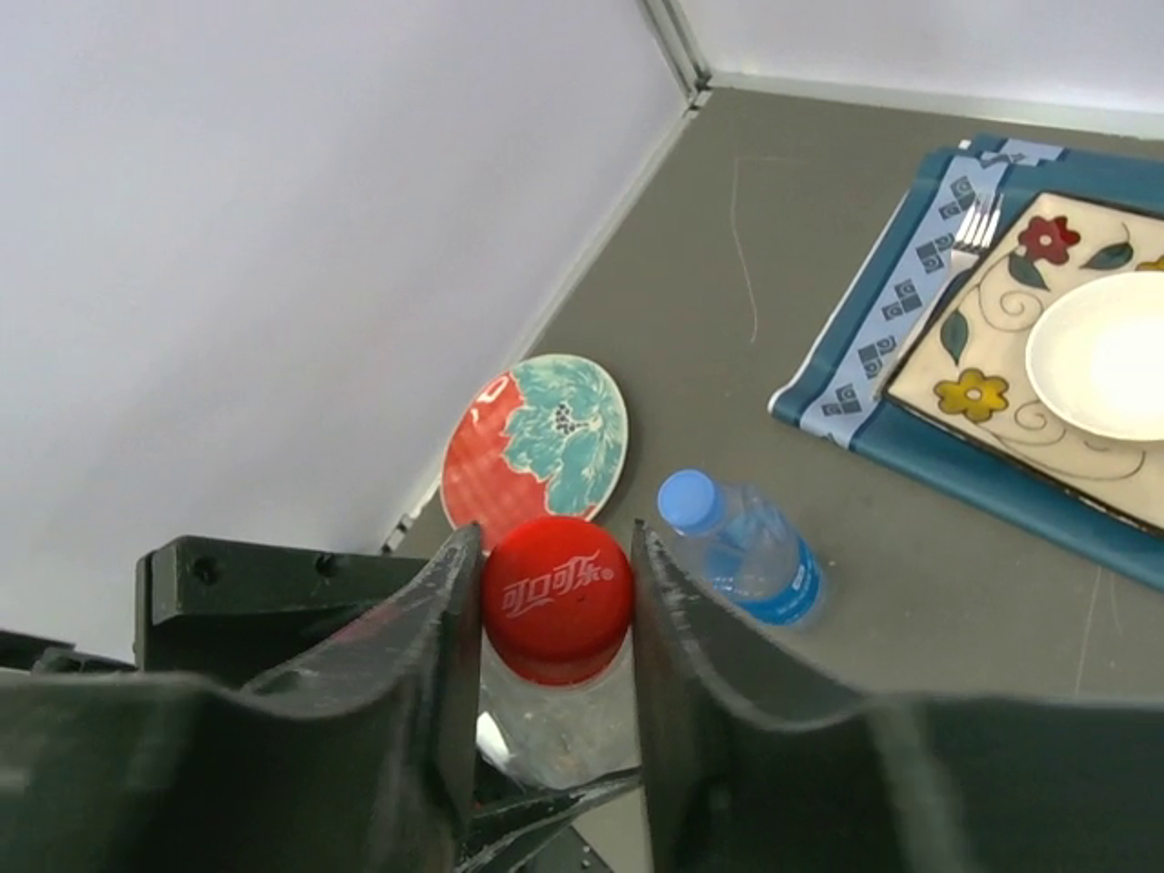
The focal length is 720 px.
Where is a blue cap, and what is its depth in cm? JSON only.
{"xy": [688, 495], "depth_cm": 37.8}
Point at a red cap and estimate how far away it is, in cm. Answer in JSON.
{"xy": [559, 582], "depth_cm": 12.4}
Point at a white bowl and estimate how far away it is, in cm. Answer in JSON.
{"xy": [1097, 344], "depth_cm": 47.1}
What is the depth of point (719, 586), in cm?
44.5
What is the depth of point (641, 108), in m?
0.853
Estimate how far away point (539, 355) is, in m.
0.795
